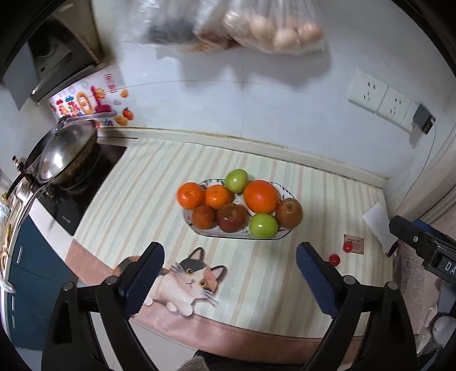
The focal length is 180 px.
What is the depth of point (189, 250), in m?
0.39
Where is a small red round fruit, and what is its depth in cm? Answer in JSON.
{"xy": [335, 259], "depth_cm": 33.8}
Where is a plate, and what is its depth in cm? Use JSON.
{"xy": [244, 233], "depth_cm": 38.9}
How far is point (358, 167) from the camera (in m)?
0.46
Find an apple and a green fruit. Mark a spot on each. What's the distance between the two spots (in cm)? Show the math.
Apple: at (230, 217), depth ~ 36.4 cm
Green fruit: at (263, 224), depth ~ 34.9 cm
Offset across the image ~ 7.0 cm
Depth offset = 36.4 - 34.9 = 1.5 cm
Distance = sqrt(offset across the image**2 + depth offset**2) = sqrt(7.0**2 + 1.5**2) = 7.2 cm
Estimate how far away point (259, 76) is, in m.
0.34
